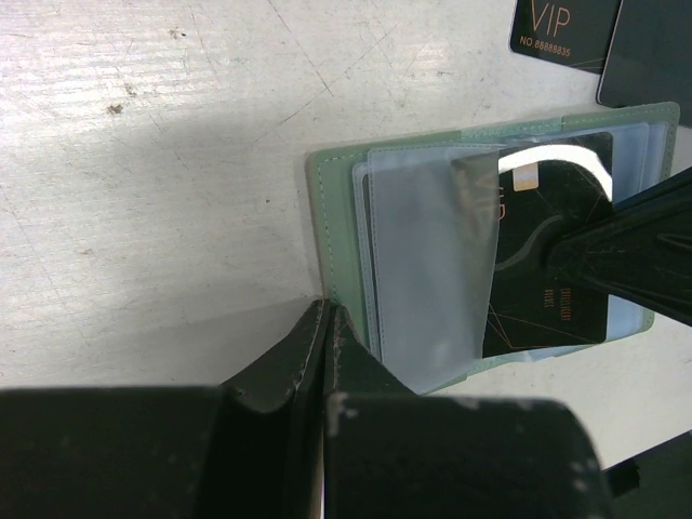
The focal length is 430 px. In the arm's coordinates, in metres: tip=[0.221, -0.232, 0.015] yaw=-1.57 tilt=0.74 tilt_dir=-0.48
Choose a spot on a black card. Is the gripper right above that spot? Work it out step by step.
Black card: at (568, 32)
Spot straight below the gripper: (325, 309)
Gap right in the image ≈ 0.095 m
Gap up in the image ≈ 0.100 m
Image right, in the arm's axes = (cos(yaw), sin(yaw)) = (cos(-1.57), sin(-1.57)) = (0.001, -1.000)
Image up, in the arm's axes = (-sin(yaw), cos(yaw)) = (1.000, 0.001)
Move = gap right · image right + gap up · image up = 0.095 · (0.001, -1.000) + 0.100 · (1.000, 0.001) = (0.100, -0.095) m
Goal = tip + move = (0.221, -0.232) + (0.100, -0.095) = (0.321, -0.327) m
Distance to move = √(0.100² + (-0.095)²) = 0.138 m
Lined up (within 0.02 m)? 0.138 ≥ 0.02, so no
